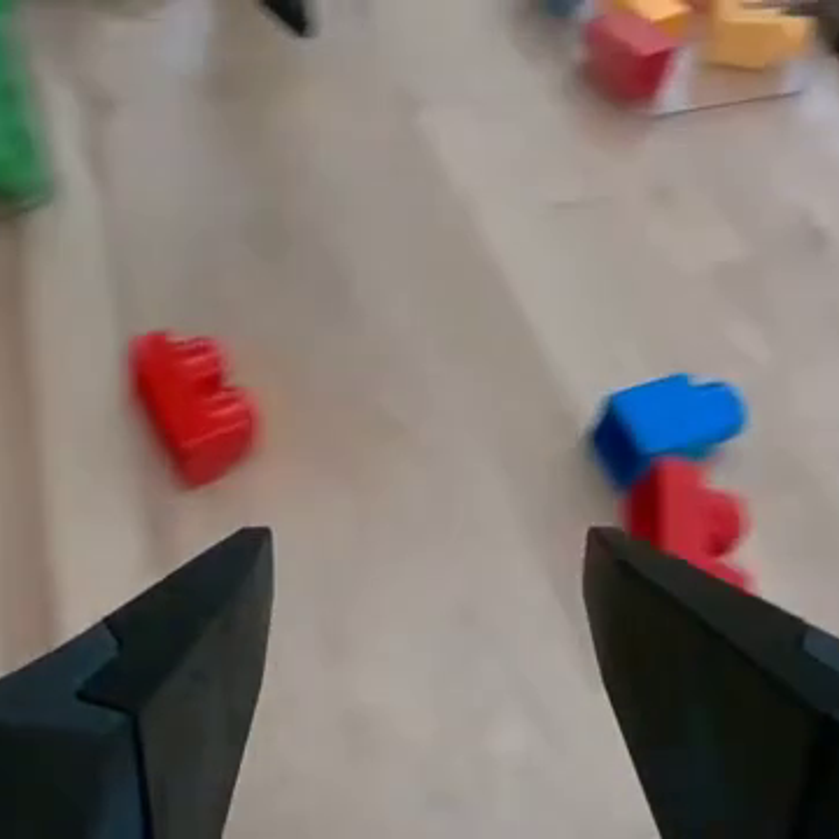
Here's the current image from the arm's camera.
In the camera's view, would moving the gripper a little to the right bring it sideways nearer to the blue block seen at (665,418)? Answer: yes
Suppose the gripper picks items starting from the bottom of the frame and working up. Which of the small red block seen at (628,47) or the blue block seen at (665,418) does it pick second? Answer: the small red block
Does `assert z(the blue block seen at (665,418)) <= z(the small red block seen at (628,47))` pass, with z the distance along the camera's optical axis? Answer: yes
